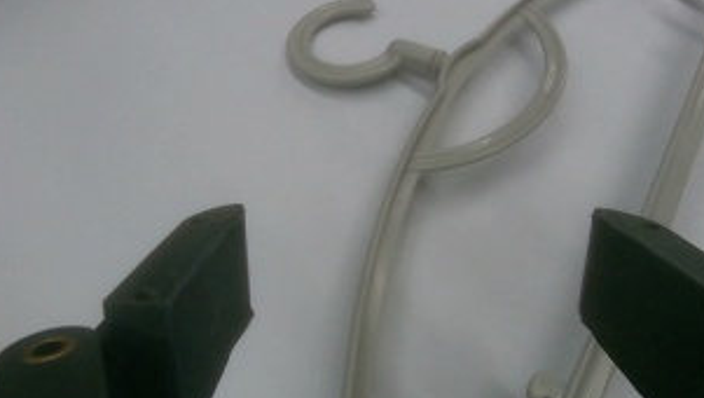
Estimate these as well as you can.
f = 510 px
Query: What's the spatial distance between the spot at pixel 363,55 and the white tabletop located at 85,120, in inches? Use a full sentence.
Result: In the real scene, the spot at pixel 363,55 and the white tabletop located at 85,120 are separated by 5.3 in, point to point.
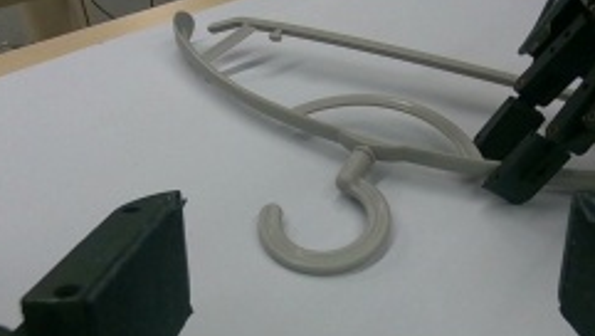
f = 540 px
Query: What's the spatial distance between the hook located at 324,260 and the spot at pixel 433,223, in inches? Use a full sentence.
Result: In the real scene, the hook located at 324,260 and the spot at pixel 433,223 are separated by 2.4 in, point to point.
